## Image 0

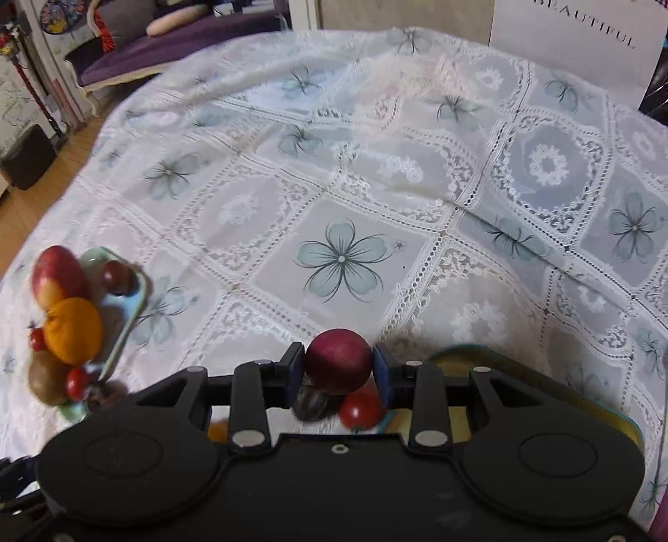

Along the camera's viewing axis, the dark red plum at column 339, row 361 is 0.126 metres out.
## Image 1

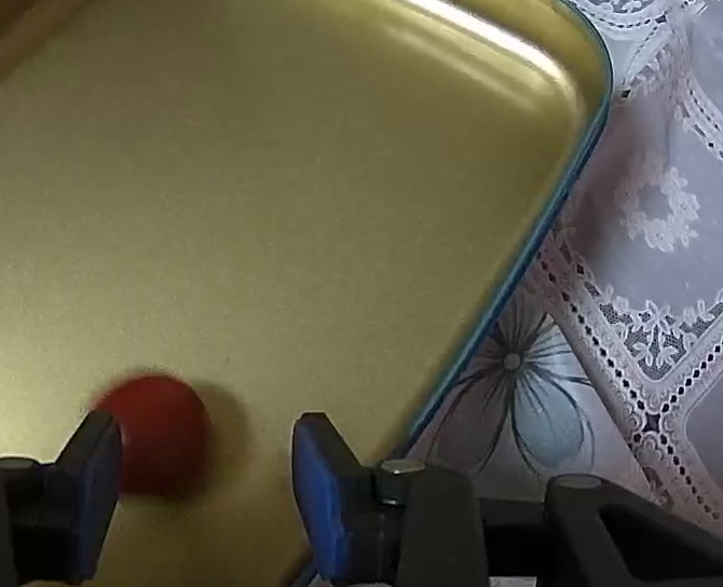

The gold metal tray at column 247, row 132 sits 0.276 metres from the camera.
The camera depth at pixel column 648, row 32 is 0.341 metres.
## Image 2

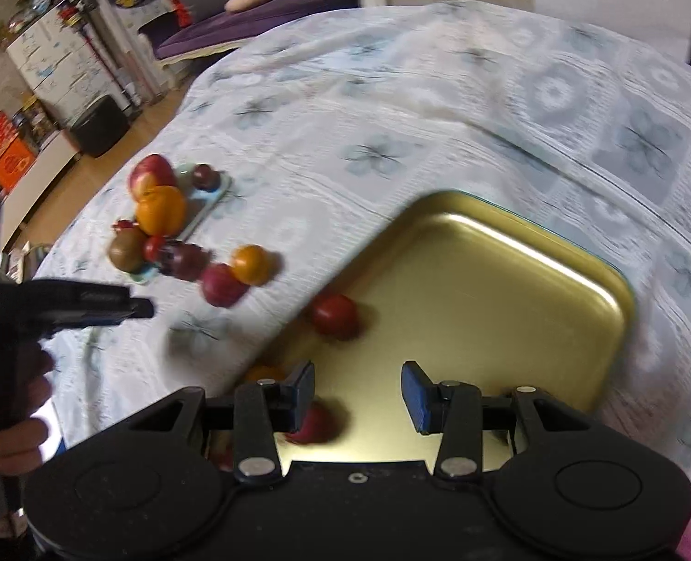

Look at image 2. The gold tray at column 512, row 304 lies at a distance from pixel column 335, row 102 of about 0.383 metres.
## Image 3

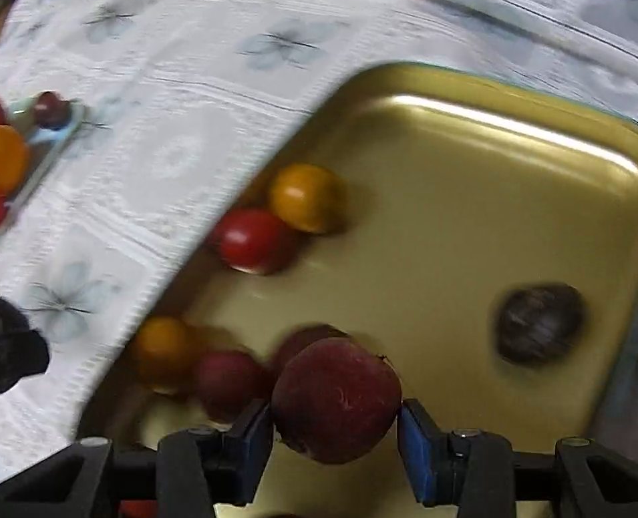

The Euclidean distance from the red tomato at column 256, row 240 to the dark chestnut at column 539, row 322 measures 0.146 metres.
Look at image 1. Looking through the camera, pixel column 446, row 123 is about 0.280 metres away.
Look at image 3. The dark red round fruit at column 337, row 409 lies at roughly 0.125 metres from the camera.
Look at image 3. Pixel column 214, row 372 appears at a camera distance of 0.215 metres.
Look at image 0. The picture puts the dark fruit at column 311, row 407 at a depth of 0.181 metres.
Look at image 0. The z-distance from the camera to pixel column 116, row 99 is 1.544 metres.
